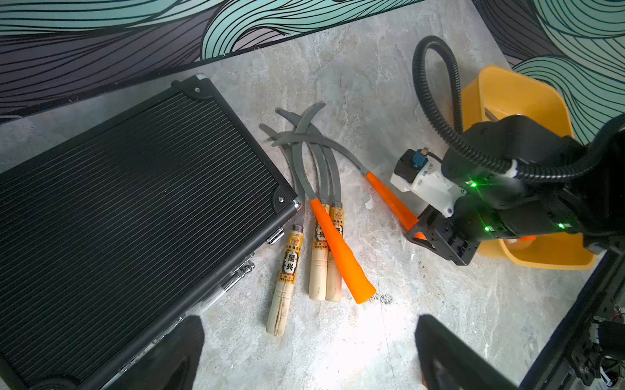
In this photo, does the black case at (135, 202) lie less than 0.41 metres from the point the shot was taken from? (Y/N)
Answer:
Y
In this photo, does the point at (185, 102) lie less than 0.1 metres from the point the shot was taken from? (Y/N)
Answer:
N
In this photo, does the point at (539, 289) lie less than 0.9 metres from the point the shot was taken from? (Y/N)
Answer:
Y
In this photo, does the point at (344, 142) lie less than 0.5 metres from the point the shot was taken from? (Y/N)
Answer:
Y
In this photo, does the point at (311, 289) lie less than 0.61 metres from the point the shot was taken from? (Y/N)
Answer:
Y
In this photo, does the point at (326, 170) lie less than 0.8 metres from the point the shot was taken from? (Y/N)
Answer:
Y
